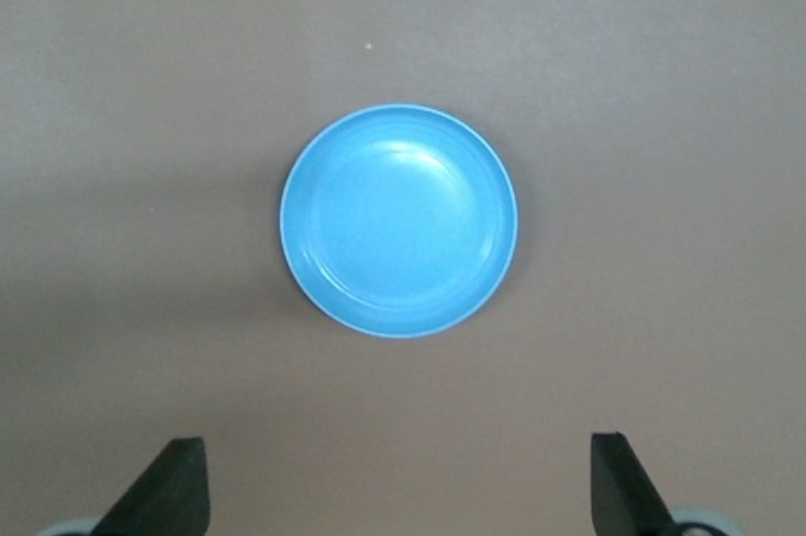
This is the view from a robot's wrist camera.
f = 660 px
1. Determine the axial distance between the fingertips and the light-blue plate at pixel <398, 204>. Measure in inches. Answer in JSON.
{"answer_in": 16.0}
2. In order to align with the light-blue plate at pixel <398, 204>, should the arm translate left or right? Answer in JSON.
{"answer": "left"}
